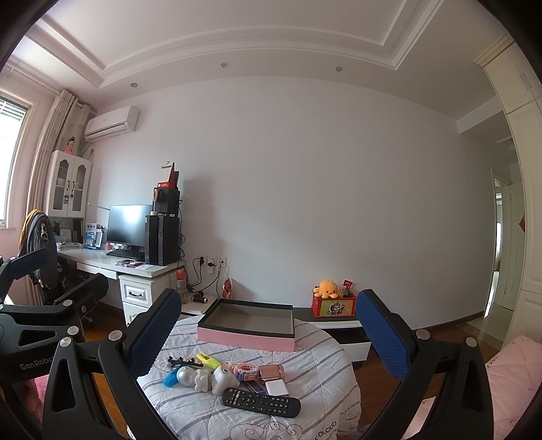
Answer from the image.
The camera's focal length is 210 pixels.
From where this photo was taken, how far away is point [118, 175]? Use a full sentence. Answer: Relative to the camera, point [118, 175] sits at a depth of 1.75 meters.
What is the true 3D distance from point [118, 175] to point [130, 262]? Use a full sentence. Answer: Measured in 3D, the distance from point [118, 175] to point [130, 262] is 1.10 meters.
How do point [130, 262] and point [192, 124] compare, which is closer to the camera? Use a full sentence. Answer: In this photo, of point [130, 262] and point [192, 124], the one closer to the camera is point [130, 262].
